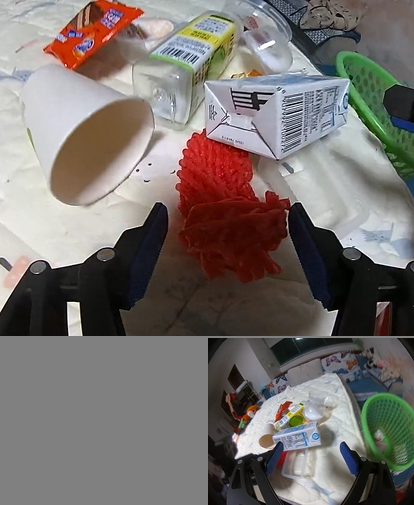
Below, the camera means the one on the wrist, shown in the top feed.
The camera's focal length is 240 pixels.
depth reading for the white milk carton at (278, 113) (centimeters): 12.0
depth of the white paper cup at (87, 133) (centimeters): 11.1
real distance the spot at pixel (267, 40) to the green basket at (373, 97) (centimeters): 37.3
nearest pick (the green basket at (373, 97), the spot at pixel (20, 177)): spot at pixel (20, 177)
